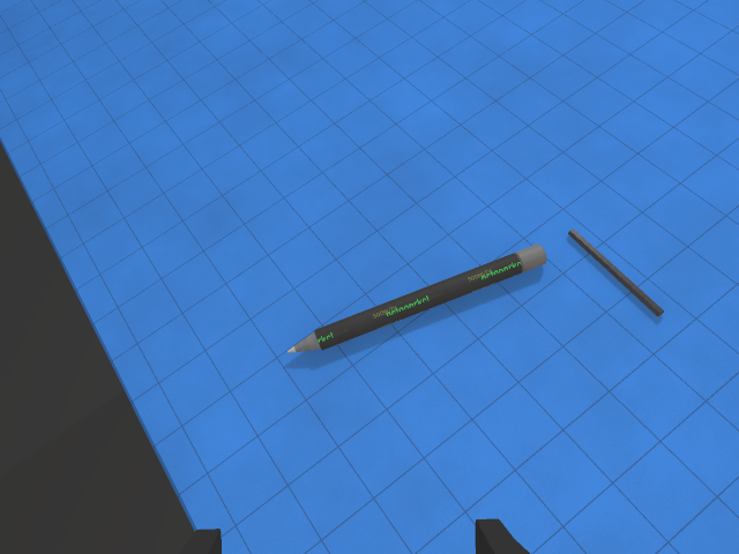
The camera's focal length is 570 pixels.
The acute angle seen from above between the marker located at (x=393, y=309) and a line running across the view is 19°.
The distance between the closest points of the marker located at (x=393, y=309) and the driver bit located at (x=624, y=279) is 1.9cm.
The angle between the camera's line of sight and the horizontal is 60°.
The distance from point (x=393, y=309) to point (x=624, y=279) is 11.5cm.
